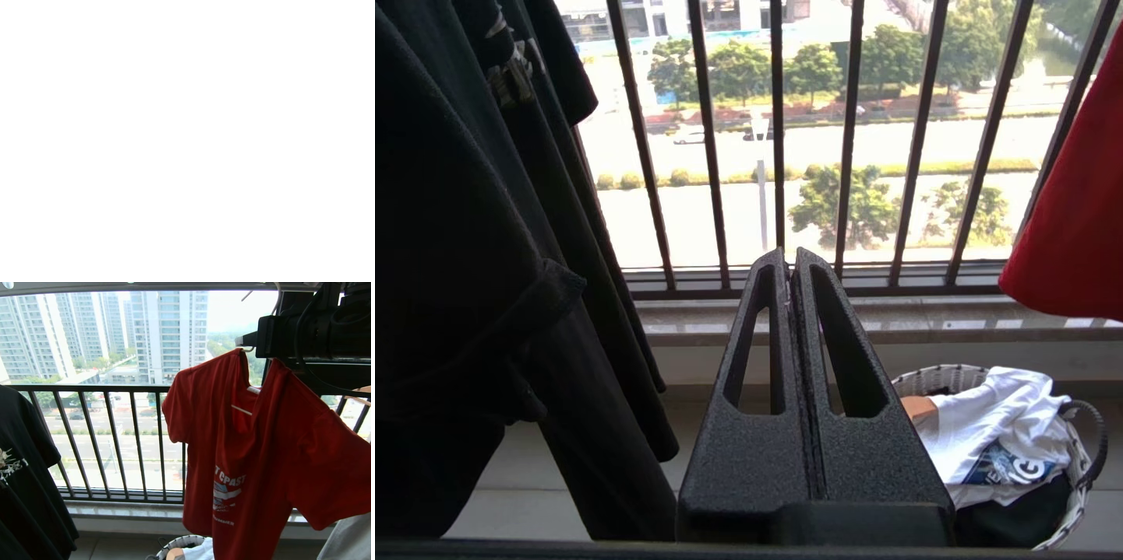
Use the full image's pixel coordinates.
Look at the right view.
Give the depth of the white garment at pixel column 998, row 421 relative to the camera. 35.3 inches or so.
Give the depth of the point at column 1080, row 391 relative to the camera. 52.0 inches or so.
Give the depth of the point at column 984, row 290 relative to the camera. 48.2 inches or so.
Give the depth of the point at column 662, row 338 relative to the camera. 47.5 inches or so.
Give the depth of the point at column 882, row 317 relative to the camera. 47.6 inches or so.
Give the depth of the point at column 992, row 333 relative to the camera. 46.2 inches or so.
